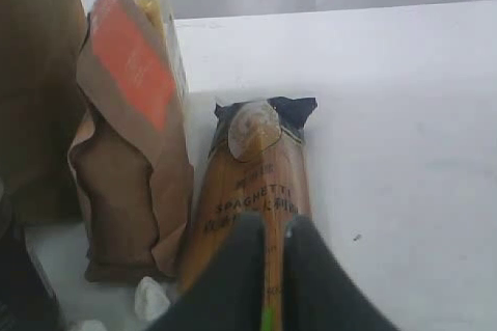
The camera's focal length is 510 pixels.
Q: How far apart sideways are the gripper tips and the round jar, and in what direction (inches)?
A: 5.2 left
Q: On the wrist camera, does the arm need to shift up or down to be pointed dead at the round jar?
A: down
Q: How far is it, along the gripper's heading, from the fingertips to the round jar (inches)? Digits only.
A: 4.1
